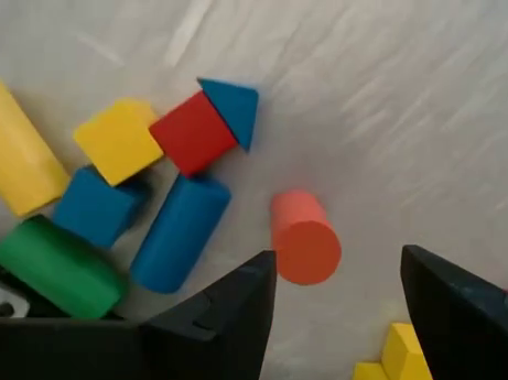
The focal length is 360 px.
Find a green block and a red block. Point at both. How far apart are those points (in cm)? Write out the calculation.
Green block: pixel (46, 257), depth ≈ 17.3 cm
Red block: pixel (192, 133), depth ≈ 15.9 cm
Difference in the image plane ≈ 9.5 cm
Depth difference = 17.3 - 15.9 = 1.4 cm
Total distance = sqrt(difference in the image plane^2 + depth difference^2) = sqrt(9.5^2 + 1.4^2) = 9.6 cm
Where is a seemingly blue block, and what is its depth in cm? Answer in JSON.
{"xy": [98, 207], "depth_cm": 16.5}
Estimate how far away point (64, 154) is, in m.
0.188
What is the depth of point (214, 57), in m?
0.181
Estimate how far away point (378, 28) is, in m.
0.182
